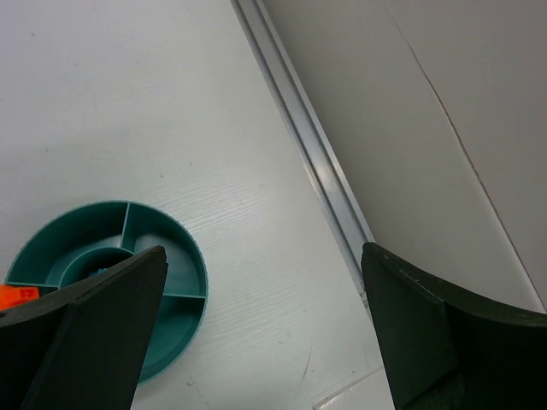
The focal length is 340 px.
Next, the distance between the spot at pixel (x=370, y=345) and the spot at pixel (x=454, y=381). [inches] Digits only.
14.4
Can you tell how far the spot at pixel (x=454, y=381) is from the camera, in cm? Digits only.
7.3
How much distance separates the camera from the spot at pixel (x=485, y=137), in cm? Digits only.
31.6
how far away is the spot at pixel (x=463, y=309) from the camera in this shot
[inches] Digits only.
2.9
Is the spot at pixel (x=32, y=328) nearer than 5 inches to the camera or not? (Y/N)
Y.
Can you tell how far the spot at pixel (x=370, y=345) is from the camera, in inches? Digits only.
16.0
